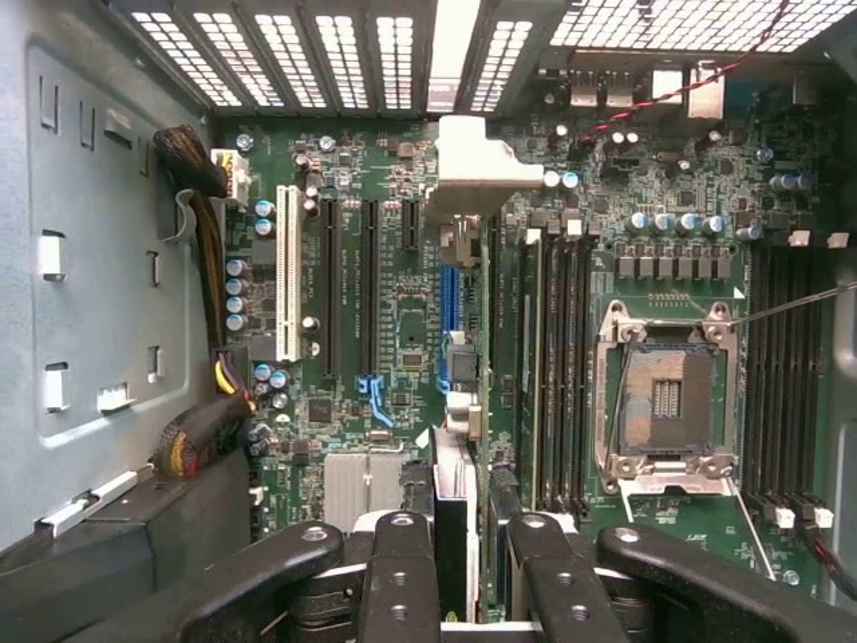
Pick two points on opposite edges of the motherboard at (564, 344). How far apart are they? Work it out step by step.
Physical size ≈ 31.8 cm
Opposite edges: (231, 336), (829, 352)
Apparent size = √((829 − 231)² + (352 − 336)²) = 598 px
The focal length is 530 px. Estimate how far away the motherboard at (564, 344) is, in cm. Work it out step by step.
Distance from the camera = focal length × physical size / apparent size = 530 × 31.8 / 598 = 28.2 cm
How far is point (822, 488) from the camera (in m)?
0.283
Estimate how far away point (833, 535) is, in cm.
27.9
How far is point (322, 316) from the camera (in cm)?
27.0
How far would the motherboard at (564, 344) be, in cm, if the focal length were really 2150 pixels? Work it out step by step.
Distance from the camera = focal length × physical size / apparent size = 2150 × 31.8 / 598 = 114.3 cm
